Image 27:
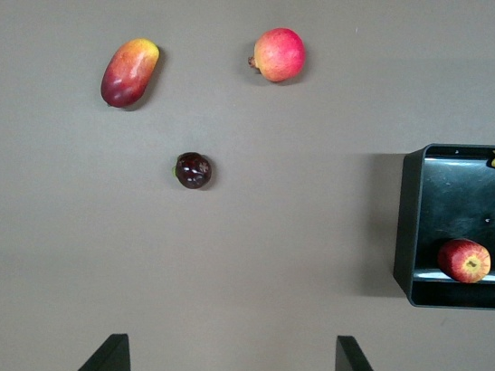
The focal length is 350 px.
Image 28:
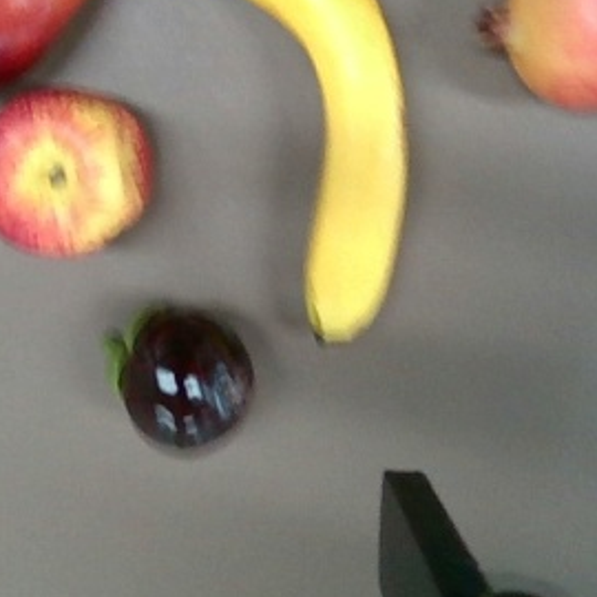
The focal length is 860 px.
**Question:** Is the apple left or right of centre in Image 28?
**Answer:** left

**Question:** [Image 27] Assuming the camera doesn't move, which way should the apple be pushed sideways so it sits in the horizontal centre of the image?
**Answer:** left

